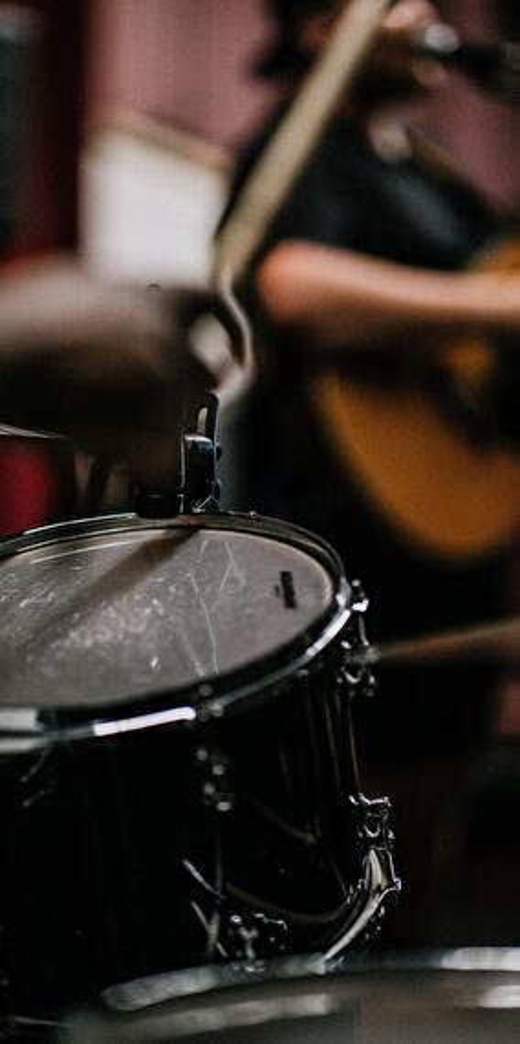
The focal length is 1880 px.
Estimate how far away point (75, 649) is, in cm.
101.7
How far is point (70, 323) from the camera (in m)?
0.827
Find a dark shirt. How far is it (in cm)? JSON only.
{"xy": [295, 436], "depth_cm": 193.4}
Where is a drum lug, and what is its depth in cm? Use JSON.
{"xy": [357, 649], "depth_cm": 106.7}
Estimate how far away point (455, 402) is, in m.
2.138
